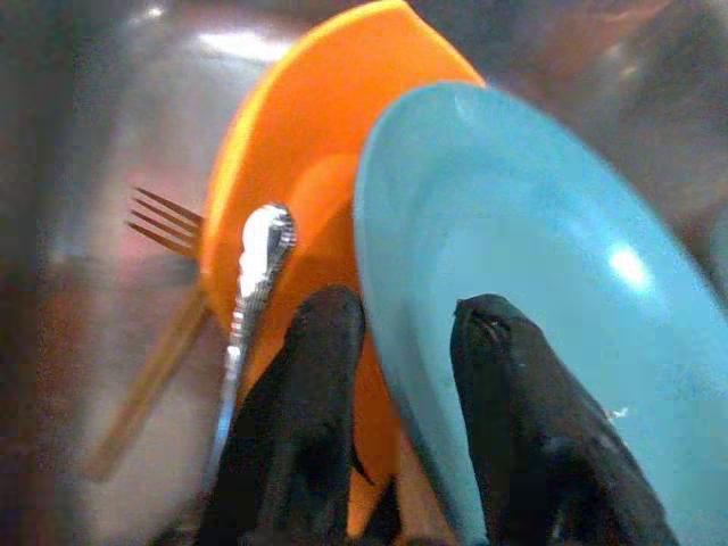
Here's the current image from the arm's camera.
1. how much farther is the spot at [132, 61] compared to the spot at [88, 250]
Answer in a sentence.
It's 1.1 inches farther away.
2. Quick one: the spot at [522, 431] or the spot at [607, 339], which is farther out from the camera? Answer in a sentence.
The farther one is the spot at [607, 339].
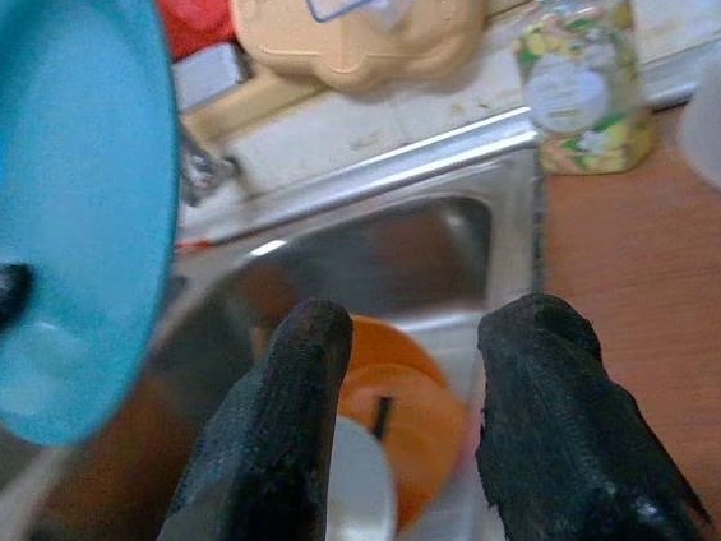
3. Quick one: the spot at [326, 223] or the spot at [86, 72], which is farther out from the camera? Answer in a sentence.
The farther one is the spot at [326, 223].
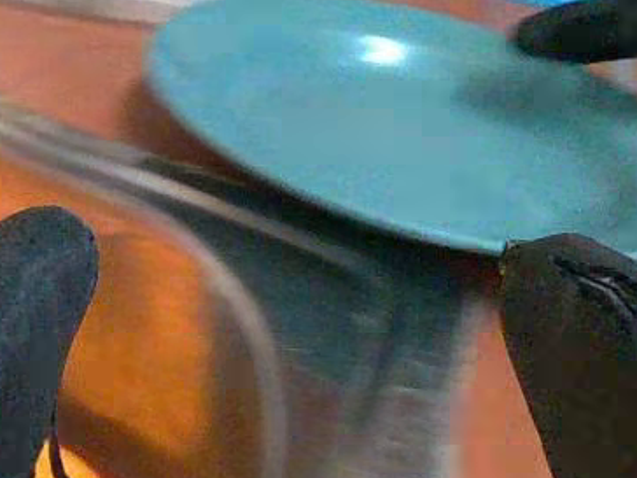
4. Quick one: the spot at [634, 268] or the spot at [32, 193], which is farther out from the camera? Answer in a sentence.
The farther one is the spot at [32, 193].
